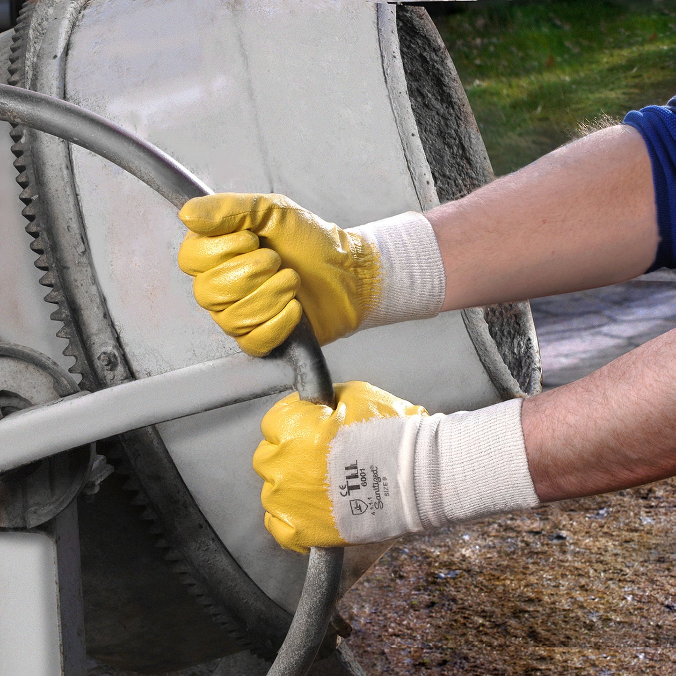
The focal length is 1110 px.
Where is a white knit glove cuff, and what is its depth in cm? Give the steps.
Position in the image: (472, 465)
Edge pixels: (417, 510), (520, 425)
Size in the image = sqrt((520 - 417)^2 + (510 - 425)^2) = 134 px
Actual size: about 8.3 cm
Distance = focal length * actual size / size in the image = 1110 * 8.3 / 134 = 68.8 cm
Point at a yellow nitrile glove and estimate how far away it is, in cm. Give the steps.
Position in the image: (385, 468)
Edge pixels: (259, 475), (527, 460)
Size in the image = sqrt((527 - 259)^2 + (475 - 460)^2) = 268 px
Actual size: about 16.5 cm
Distance = focal length * actual size / size in the image = 1110 * 16.5 / 268 = 68.3 cm
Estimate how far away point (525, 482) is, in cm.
68.0
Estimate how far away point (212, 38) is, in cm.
76.4
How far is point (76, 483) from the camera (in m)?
0.69
